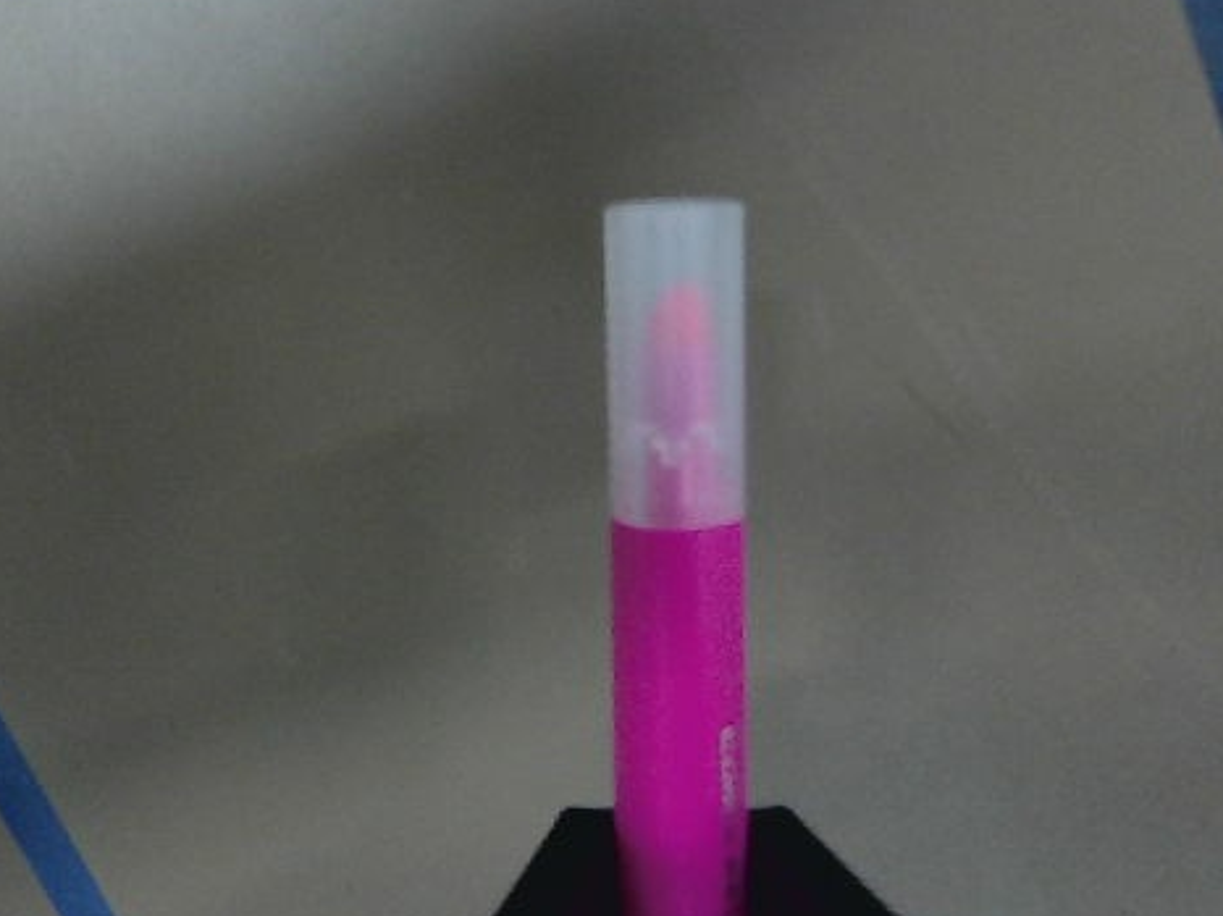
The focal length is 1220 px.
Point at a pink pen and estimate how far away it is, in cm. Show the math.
Position in the image: (673, 250)
Edge pixels: (616, 629), (742, 627)
Apparent size = √((742 - 616)² + (629 - 627)²) = 126 px
True size ≈ 1.4 cm
Depth = focal length · true size / apparent size = 1220 · 1.4 / 126 = 13.6 cm
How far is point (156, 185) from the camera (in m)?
0.20
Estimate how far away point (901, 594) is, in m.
0.21
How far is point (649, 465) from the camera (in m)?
0.14
